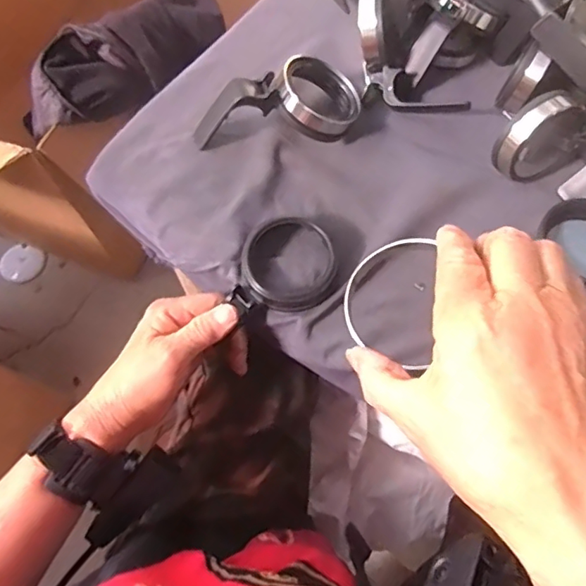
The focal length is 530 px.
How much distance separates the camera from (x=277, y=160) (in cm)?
42.4

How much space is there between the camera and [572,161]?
0.42m

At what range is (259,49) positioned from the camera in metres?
0.48

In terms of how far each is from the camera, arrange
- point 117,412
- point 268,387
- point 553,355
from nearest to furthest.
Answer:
point 553,355
point 117,412
point 268,387

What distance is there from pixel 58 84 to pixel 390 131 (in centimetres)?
37.3

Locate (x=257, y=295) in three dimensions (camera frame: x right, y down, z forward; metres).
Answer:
(-0.026, 0.001, 0.385)

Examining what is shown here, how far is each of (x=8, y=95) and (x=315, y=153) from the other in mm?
947

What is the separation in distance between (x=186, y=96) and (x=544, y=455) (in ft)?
1.32

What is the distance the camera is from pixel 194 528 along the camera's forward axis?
1.375ft

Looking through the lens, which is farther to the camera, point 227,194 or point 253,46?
point 253,46

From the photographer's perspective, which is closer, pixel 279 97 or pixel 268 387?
pixel 279 97

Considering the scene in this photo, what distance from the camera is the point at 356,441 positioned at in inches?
21.58

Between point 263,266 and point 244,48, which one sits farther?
point 244,48

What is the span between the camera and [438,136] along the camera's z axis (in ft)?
1.40

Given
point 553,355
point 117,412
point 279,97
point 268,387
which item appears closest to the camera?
point 553,355

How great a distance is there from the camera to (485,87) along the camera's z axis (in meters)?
0.46

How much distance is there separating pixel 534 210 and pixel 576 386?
0.797 ft

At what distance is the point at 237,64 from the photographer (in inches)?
18.38

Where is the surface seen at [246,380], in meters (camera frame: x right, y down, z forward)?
(-0.038, 0.072, 0.445)

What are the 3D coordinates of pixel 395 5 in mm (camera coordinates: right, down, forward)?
(81, -229, 403)

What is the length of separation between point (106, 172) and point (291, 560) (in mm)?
333

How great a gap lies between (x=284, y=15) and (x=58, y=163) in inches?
12.49

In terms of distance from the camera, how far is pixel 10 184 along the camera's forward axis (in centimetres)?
61.7
